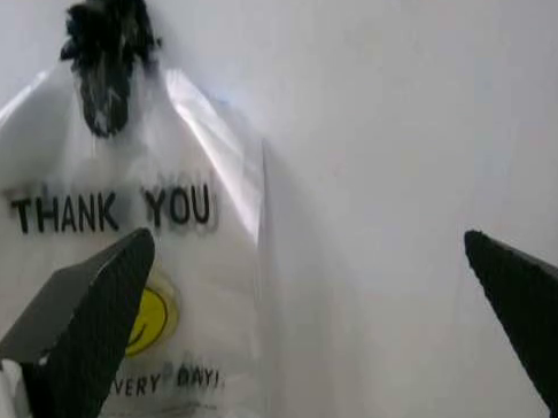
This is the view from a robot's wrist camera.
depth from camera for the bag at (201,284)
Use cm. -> About 35.6 centimeters from the camera.
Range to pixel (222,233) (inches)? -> It's 13.6 inches away.
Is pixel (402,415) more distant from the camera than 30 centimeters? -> yes
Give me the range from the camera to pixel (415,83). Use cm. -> The camera is 38.9 centimeters from pixel (415,83).
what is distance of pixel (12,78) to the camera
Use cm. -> Close to 41.5 centimeters.
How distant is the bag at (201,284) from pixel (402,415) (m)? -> The distance is about 0.250 meters.
